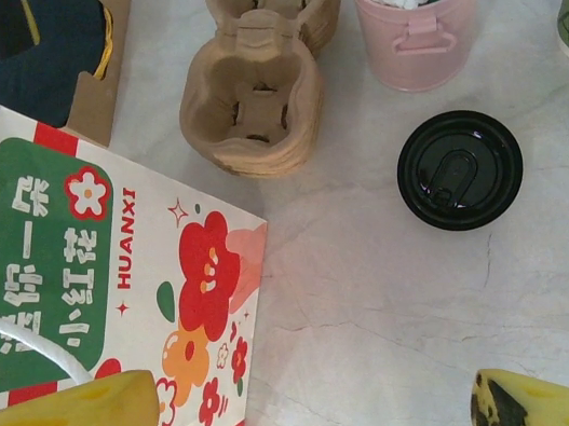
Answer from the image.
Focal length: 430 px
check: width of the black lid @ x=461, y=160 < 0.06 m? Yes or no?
no

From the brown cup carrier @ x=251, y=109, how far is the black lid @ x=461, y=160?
0.181 m

